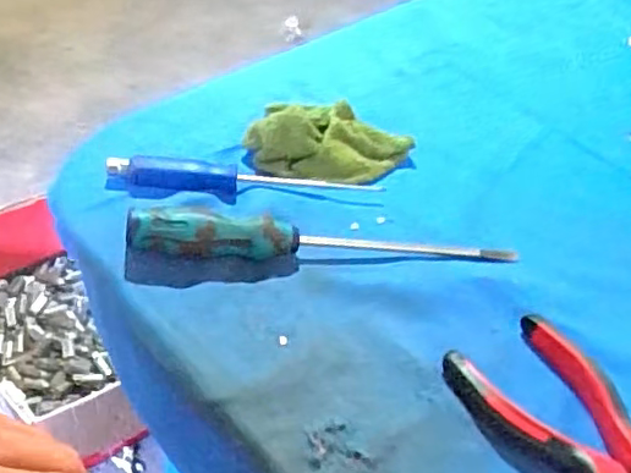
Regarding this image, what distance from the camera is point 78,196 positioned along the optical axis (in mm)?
479

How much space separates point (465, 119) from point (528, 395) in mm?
252

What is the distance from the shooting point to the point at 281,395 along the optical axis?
0.387 meters

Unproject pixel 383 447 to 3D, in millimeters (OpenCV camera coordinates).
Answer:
(34, 108, 372)

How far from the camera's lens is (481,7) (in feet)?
2.368

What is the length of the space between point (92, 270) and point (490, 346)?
0.800 ft

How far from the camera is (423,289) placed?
45.2cm

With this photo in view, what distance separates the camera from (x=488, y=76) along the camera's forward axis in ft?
2.116

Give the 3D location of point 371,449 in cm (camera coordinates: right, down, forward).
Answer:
(2.7, 10.8, 36.9)

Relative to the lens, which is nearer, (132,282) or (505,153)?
(132,282)

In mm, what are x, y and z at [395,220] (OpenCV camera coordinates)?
(53, -11, 497)

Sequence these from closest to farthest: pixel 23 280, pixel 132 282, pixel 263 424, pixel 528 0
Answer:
pixel 263 424
pixel 132 282
pixel 528 0
pixel 23 280

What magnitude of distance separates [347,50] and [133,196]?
26.1cm

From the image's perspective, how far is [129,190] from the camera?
484mm

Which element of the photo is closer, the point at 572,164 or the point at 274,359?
the point at 274,359

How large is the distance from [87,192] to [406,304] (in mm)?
228

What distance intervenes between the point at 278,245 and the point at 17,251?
0.802 m

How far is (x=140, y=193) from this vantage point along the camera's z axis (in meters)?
0.482

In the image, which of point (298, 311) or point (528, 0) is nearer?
point (298, 311)

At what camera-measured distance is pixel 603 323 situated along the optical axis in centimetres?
46.0

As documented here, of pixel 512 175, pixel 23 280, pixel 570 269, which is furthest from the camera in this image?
pixel 23 280

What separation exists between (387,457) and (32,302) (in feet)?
3.000

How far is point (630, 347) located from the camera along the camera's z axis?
448 millimetres
